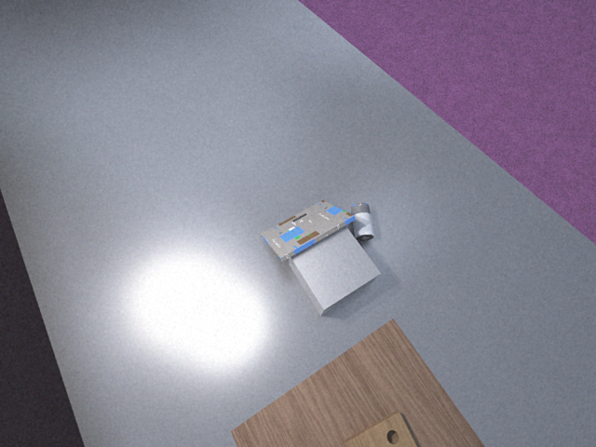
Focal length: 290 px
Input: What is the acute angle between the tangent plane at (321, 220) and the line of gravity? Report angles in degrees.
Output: 49
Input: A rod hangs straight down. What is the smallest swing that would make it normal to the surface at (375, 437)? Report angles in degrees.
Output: 0
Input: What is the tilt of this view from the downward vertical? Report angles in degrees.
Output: 25
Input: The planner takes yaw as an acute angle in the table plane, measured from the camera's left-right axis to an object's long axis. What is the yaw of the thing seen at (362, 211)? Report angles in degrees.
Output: 87
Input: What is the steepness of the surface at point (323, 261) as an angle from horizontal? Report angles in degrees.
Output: 0
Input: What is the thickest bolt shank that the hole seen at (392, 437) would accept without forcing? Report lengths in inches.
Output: 0.6
